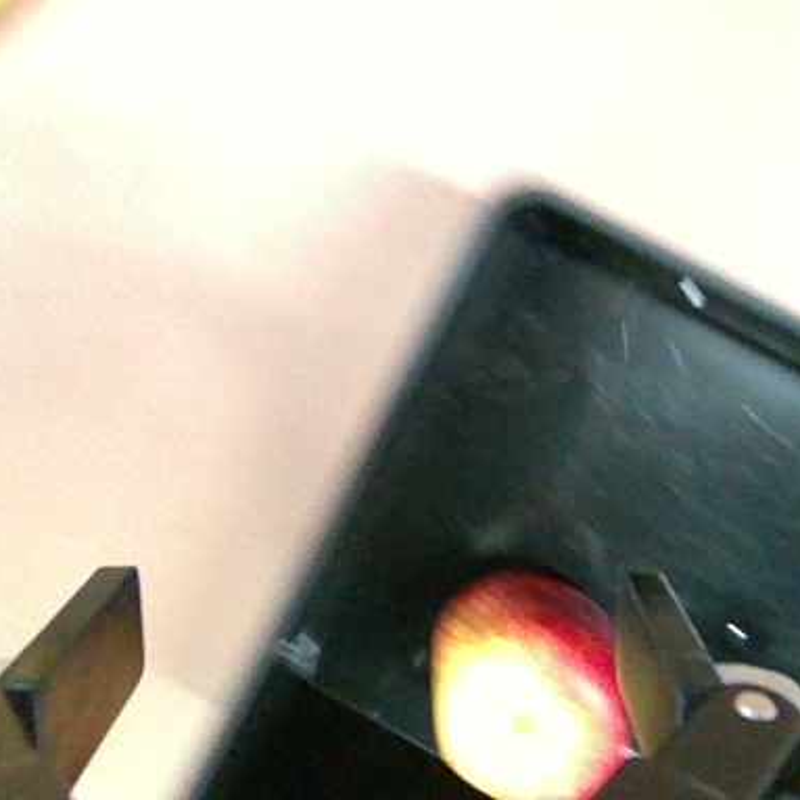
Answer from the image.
* **Up/down (gripper camera) from the gripper's centerline to the apple near (529, 707):** down
* **range to the apple near (529, 707):** 26.2cm
* **the apple near (529, 707) left/right of gripper:** right
